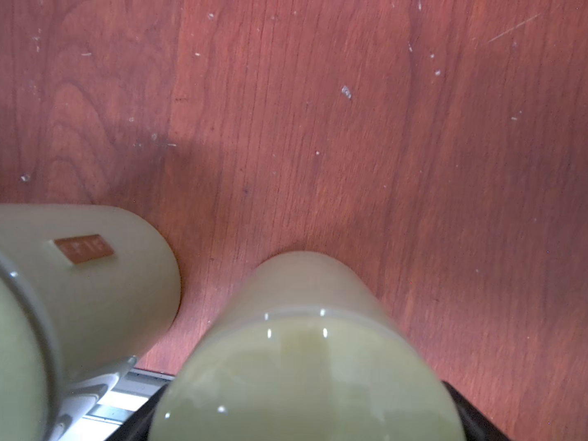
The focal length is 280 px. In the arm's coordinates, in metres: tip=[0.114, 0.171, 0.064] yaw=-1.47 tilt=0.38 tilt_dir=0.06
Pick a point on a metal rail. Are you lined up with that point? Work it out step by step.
Metal rail: pixel (112, 405)
Where the gripper would land: (307, 332)
Offset right in the image ≈ -0.108 m
Offset up in the image ≈ -0.040 m
Image right, in the arm's axes = (cos(yaw), sin(yaw)) = (cos(-1.47), sin(-1.47)) = (0.101, -0.995)
Image up, in the arm's axes = (-sin(yaw), cos(yaw)) = (0.995, 0.101)
Move = offset right * image right + offset up * image up = -0.108 * (0.101, -0.995) + (-0.040) * (0.995, 0.101) = (-0.051, 0.103) m
New position = tip + move = (0.114, 0.171) + (-0.051, 0.103) = (0.063, 0.274) m
Length of the move = sqrt((-0.051)^2 + 0.103^2) = 0.115 m
Lined up (within 0.02 m)? 0.115 >= 0.02, so no
